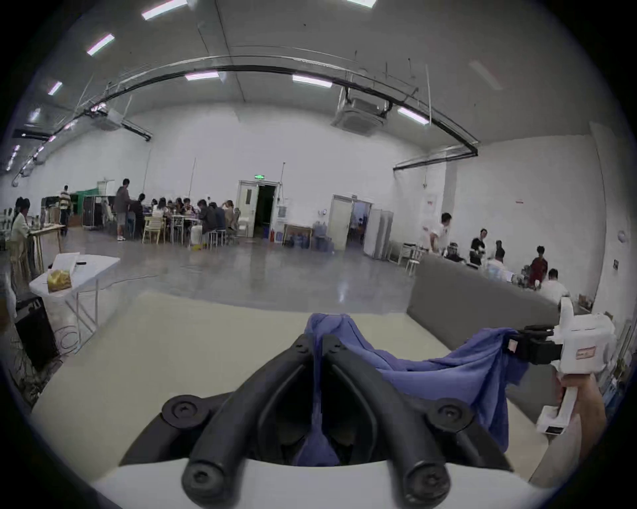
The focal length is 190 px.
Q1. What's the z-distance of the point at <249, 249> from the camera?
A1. 512.1 cm

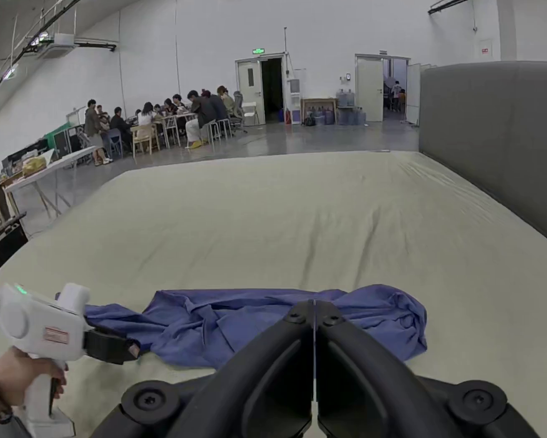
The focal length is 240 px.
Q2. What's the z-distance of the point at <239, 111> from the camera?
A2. 559.6 cm

